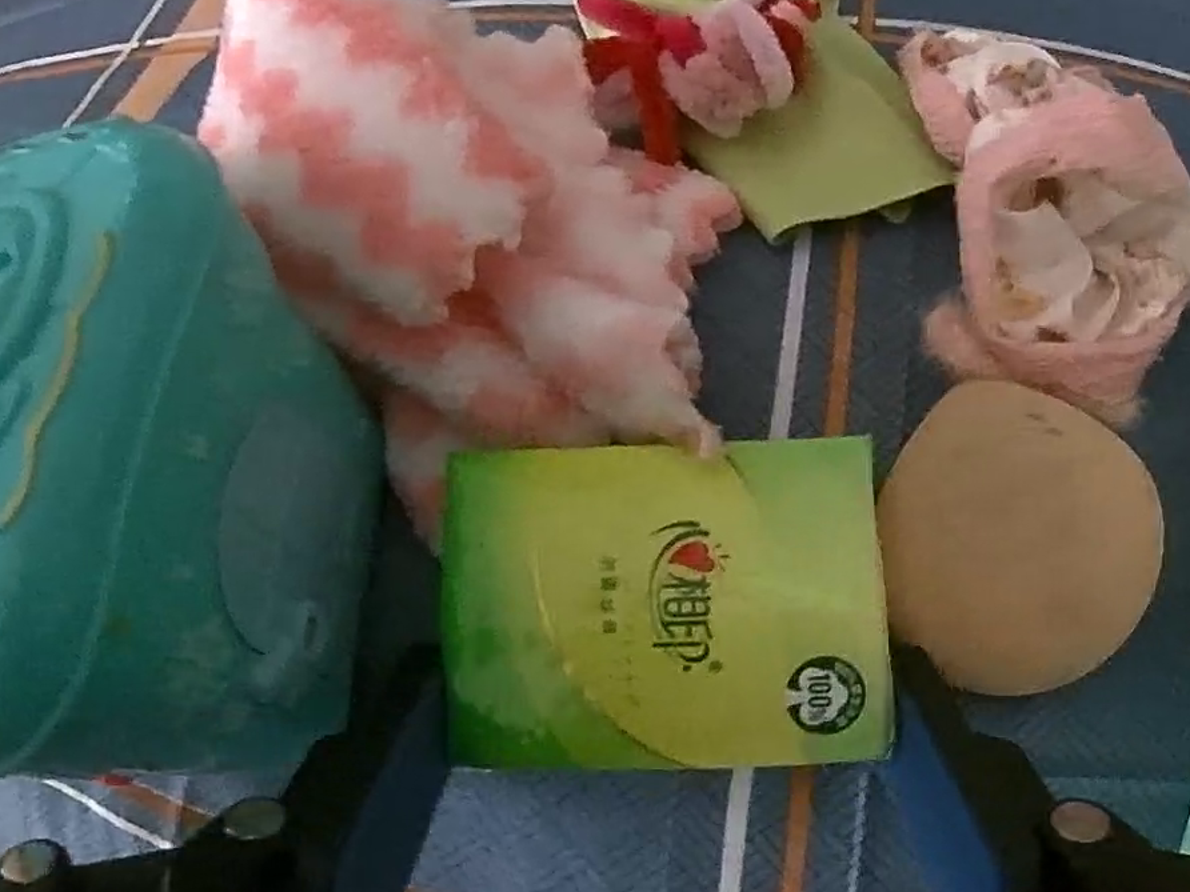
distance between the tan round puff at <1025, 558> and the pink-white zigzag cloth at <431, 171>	103 mm
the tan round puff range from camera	115 mm
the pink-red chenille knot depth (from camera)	142 mm
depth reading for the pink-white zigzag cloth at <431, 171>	106 mm
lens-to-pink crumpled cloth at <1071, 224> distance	119 mm
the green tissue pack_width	61 mm
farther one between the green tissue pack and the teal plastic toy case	the green tissue pack
